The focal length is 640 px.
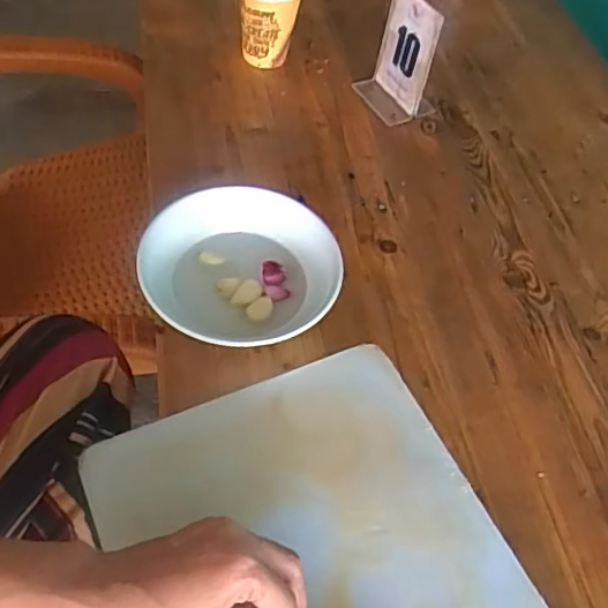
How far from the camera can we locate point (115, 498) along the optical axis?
17.05 inches

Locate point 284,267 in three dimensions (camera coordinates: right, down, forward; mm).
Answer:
(-17, -31, 543)

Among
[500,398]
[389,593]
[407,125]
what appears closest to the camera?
[389,593]

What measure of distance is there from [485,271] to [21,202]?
2.555ft

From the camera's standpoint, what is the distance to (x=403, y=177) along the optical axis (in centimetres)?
66.8

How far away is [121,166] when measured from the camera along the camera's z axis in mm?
1060

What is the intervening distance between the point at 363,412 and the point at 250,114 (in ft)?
1.241

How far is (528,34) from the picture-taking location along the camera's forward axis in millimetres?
865

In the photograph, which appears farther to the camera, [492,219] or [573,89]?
[573,89]

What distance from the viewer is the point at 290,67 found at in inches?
29.68

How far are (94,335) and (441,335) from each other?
0.954 feet

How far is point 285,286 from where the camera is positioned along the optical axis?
53.6 centimetres

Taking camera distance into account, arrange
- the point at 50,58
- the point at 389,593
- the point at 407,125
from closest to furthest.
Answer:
the point at 389,593 → the point at 407,125 → the point at 50,58

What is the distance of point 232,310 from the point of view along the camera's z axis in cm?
51.7

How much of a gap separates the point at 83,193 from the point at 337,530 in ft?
2.638

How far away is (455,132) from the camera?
2.370ft

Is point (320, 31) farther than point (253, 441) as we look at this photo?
Yes

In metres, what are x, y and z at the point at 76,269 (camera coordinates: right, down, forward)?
(-0.356, -0.054, 0.986)

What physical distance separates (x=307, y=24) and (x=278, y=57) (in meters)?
0.085

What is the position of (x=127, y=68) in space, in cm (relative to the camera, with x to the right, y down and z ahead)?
(-28.5, -38.0, 101.8)

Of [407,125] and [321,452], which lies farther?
[407,125]

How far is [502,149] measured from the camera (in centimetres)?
71.2

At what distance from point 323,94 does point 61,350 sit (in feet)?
1.403
